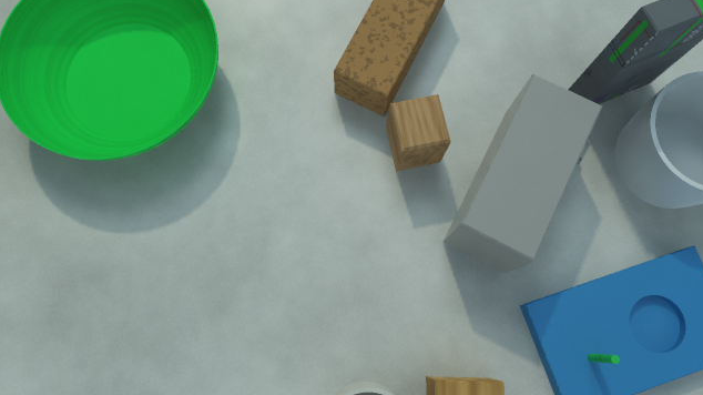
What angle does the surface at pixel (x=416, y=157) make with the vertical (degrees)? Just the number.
0

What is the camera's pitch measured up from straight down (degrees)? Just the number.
13

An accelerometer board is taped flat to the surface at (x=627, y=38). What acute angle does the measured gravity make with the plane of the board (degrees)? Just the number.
0

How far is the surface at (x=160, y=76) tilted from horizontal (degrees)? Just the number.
0

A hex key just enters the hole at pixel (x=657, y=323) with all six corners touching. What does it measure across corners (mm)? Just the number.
31

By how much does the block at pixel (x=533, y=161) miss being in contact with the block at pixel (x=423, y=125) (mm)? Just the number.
22

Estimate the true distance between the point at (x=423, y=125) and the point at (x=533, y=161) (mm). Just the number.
60

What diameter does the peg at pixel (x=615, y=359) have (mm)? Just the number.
4

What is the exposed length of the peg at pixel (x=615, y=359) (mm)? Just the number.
29

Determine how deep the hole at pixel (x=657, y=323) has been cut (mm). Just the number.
6

